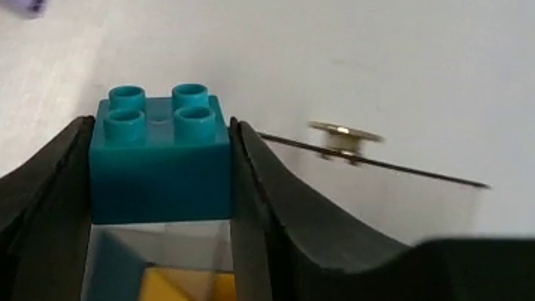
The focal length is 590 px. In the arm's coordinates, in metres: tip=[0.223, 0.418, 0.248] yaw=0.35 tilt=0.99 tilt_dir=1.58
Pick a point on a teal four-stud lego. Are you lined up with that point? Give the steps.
Teal four-stud lego: pixel (160, 160)
Where the gripper would land if it went straight down: (163, 132)
Gap right in the picture ≈ -0.010 m
Gap up in the picture ≈ -0.004 m
Picture right, in the arm's axes = (cos(yaw), sin(yaw)) = (cos(0.35), sin(0.35)) = (0.939, 0.343)
Picture up, in the arm's axes = (-sin(yaw), cos(yaw)) = (-0.343, 0.939)
Move = gap right × picture right + gap up × picture up = -0.010 × (0.939, 0.343) + (-0.004) × (-0.343, 0.939) = (-0.008, -0.007) m
Goal = tip + move = (0.223, 0.418) + (-0.008, -0.007) = (0.215, 0.411) m
Length of the move = √((-0.008)² + (-0.007)²) = 0.011 m
Lined up (within 0.02 m)? 0.011 < 0.02, so yes
